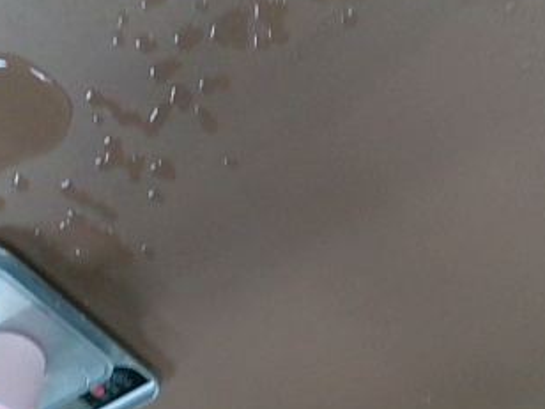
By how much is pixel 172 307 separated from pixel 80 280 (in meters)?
0.079

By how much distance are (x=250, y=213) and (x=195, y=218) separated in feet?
0.142

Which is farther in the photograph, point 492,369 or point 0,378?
point 492,369

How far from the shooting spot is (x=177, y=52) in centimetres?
46.8

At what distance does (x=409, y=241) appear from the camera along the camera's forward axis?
53.7cm

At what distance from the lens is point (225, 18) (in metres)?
0.455

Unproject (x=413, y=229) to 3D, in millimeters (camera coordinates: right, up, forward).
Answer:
(109, -20, 531)

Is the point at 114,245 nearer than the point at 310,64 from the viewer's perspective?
No

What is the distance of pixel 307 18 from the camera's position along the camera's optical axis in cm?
45.2

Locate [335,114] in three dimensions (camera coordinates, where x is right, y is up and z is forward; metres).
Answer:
(0.044, 0.061, 0.484)

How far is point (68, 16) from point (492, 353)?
0.434 meters

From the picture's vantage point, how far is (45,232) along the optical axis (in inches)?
21.67

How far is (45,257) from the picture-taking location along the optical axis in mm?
563

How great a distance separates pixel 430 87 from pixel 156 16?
7.28 inches

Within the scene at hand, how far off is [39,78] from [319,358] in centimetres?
32.4

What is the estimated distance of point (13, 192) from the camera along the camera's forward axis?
20.93 inches

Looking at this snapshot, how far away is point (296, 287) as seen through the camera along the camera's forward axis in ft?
1.859

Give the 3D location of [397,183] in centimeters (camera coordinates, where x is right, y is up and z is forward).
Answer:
(9.2, 1.5, 51.0)

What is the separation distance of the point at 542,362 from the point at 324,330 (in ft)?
0.656

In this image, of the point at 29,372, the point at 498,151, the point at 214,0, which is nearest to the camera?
the point at 214,0

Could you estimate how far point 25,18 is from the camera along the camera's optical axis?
0.463 m

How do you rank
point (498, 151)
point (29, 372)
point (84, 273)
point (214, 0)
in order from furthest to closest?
point (84, 273) > point (29, 372) > point (498, 151) > point (214, 0)

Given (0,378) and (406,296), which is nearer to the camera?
(0,378)
